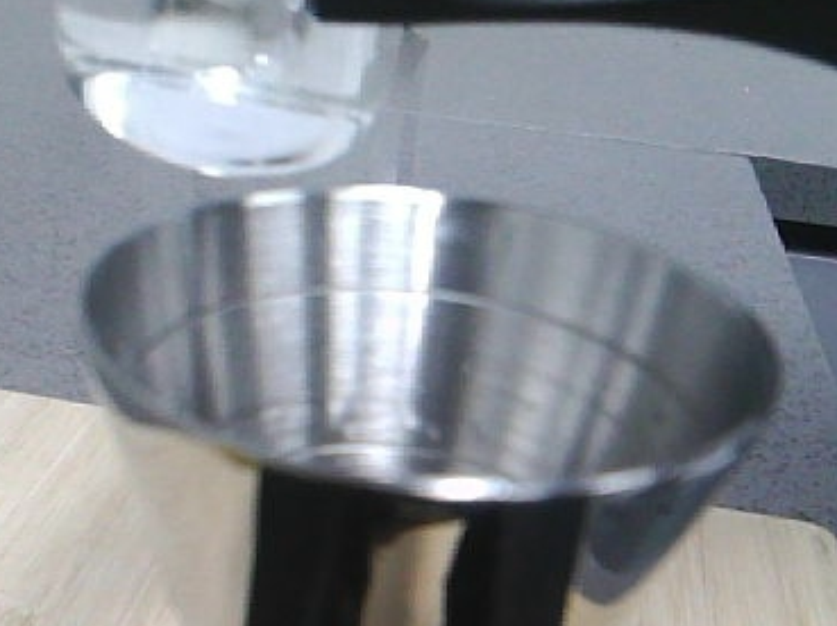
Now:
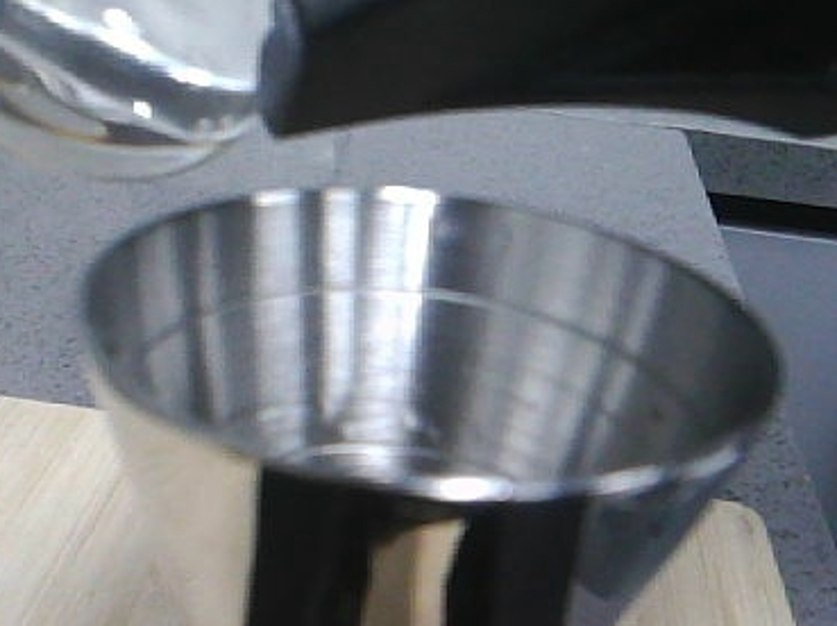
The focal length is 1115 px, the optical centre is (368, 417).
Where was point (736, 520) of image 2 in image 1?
[810, 541]
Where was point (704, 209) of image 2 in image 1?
[771, 236]
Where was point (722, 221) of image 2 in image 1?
[790, 247]
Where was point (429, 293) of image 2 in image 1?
moved
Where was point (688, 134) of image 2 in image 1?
[753, 161]
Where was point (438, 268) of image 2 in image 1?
moved
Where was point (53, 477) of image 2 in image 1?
hidden
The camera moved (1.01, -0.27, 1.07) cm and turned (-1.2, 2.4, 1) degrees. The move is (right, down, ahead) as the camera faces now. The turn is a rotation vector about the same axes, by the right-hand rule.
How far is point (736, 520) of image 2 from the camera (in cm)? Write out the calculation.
In image 1: (810, 541)
Lens distortion: small
With the camera's turn undone = (810, 541) rotated by (1.2, -2.4, -1) degrees = (758, 508)
Disparity in x = 758 − 736 = 22 px
Pixels from centre = 758 − 368 = 390 px
Depth = (focal length × move right − pixels from centre × move ahead) ÷ disparity = (1115 × 1.01 − 390 × 1.07) ÷ 22 = (1126.15 − 417.3) ÷ 22 = 708.85 ÷ 22 = 32.2 cm
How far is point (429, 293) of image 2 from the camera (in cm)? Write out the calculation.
In image 1: it moved, so can't triangulate
Depth ≈ 9.7 cm
